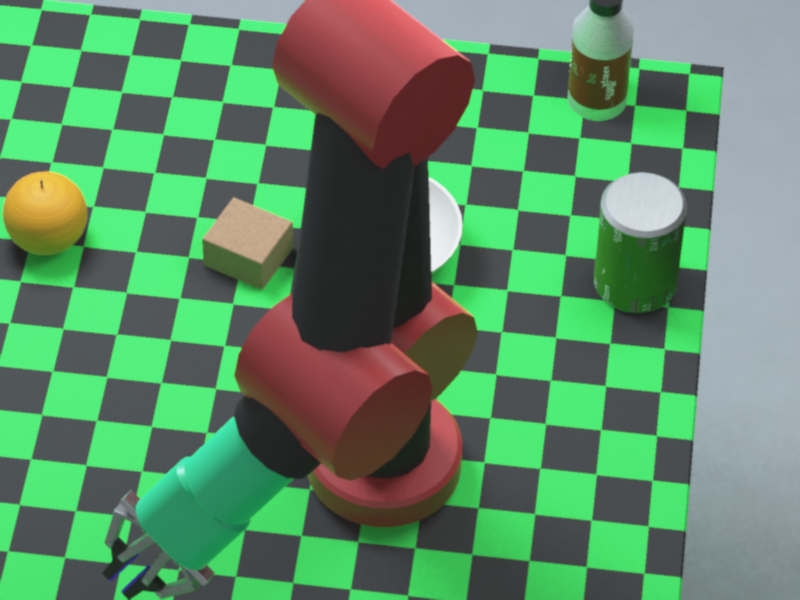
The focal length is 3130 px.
### Not the pixel distance, the real one: how far is the box at pixel (247, 243) from the can at pixel (639, 242) in meters?
Approx. 0.35m.

### please estimate depth for the can at pixel (639, 242)
Measure in meters.
Approx. 2.67m.

### Give me the depth of the bottle at pixel (600, 60). Measure in meters.
Approx. 2.83m.

### If I'm looking through this camera, how far away is the spot at (323, 131) in meters?
Approx. 2.24m.

### Which is the closer of the two, the spot at (428, 16) or the box at pixel (247, 243)?
The box at pixel (247, 243).

### Does the gap between the lens and the spot at (21, 191) exceed 1m?
Yes.

### What distance separates the spot at (594, 4) from the camera in meters?
Approx. 2.80m.

### Check which of the spot at (580, 98) and the spot at (207, 550) is farther from the camera.
The spot at (580, 98).

